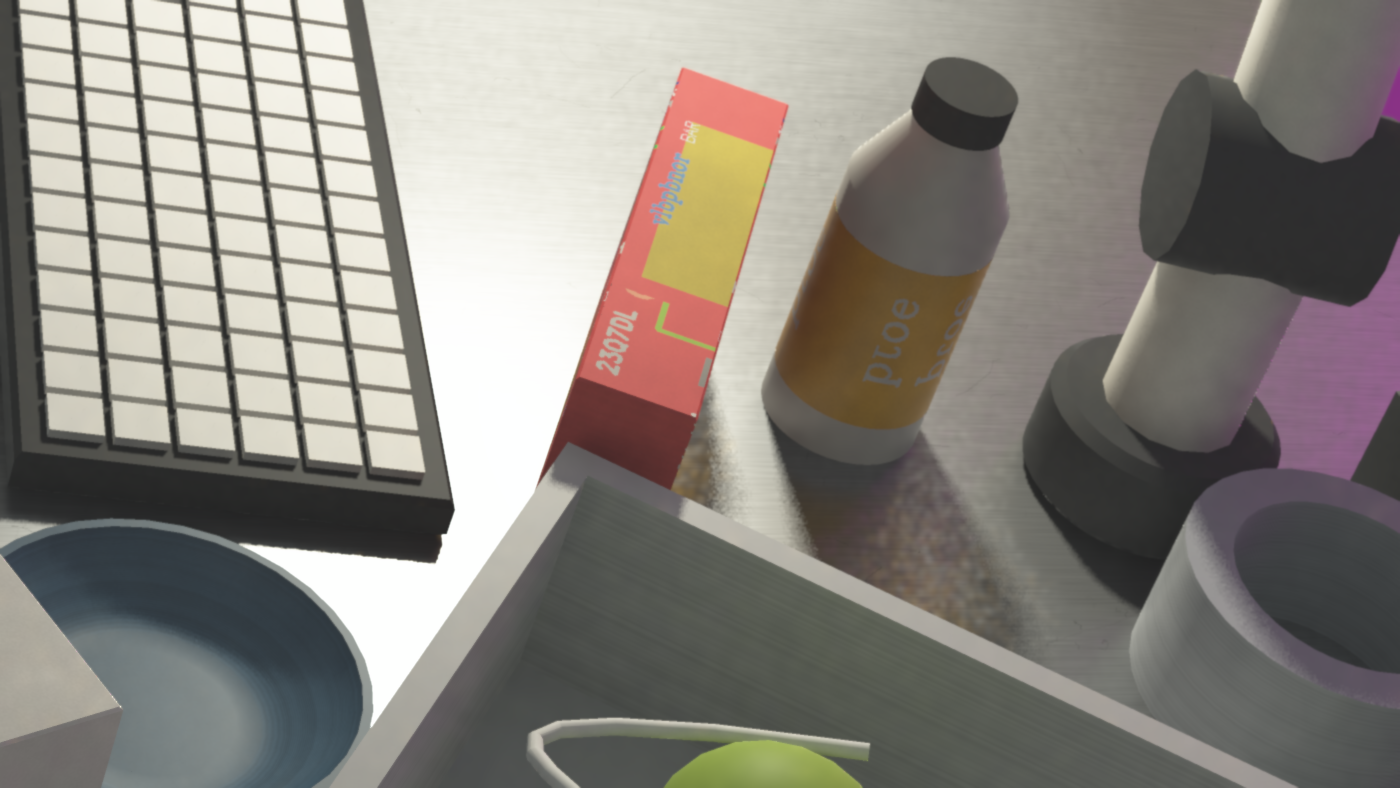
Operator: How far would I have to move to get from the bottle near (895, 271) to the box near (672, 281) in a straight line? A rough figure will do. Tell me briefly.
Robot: Around 0.10 meters, point to point.
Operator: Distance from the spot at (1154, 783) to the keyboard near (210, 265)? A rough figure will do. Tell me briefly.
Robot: Looks like 0.34 meters.
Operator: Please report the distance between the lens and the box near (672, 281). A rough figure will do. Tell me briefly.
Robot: Somewhere near 1.15 meters.
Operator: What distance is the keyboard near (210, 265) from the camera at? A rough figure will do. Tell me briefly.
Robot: About 1.22 meters from the camera.
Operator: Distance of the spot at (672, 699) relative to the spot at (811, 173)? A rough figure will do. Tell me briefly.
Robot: Close to 0.31 meters.
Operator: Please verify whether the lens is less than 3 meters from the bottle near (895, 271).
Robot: yes
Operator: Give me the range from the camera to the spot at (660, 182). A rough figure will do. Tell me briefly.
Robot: 1.19 meters or so.
